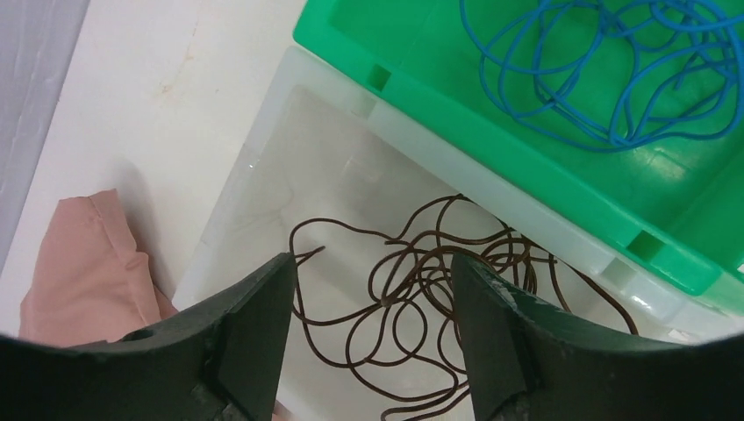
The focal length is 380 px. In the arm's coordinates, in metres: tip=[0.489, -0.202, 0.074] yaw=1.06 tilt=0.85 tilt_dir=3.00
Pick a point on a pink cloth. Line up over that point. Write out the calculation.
Pink cloth: at (94, 298)
Going straight down, the gripper lands at: (413, 236)
Offset right in the picture ≈ -0.201 m
Offset up in the picture ≈ -0.047 m
Picture right, in the arm's axes = (cos(yaw), sin(yaw)) = (cos(1.06), sin(1.06)) = (0.489, 0.872)
Picture up, in the arm's axes = (-sin(yaw), cos(yaw)) = (-0.872, 0.489)
Move = offset right × picture right + offset up × picture up = -0.201 × (0.489, 0.872) + (-0.047) × (-0.872, 0.489) = (-0.057, -0.198) m
Goal = tip + move = (0.489, -0.202) + (-0.057, -0.198) = (0.432, -0.400) m
Length of the move = √((-0.057)² + (-0.198)²) = 0.206 m
Lined up to begin with (within 0.02 m)? 0.206 ≥ 0.02, so no
